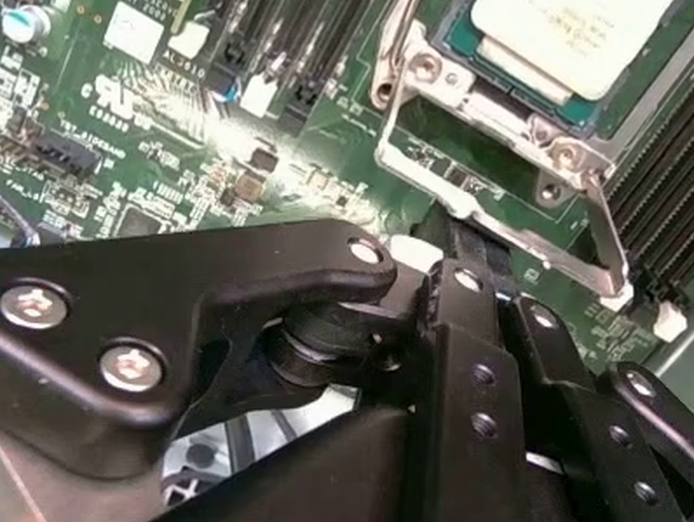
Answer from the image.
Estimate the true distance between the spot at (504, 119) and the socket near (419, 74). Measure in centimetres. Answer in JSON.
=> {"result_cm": 2.6}
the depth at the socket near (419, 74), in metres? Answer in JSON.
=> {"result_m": 0.186}
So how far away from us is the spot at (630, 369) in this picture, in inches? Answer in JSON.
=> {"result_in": 4.8}
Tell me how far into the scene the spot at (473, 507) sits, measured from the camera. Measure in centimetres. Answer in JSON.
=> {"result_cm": 6.7}
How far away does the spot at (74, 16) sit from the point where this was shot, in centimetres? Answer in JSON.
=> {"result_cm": 19.4}
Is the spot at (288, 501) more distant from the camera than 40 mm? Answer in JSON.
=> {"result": true}
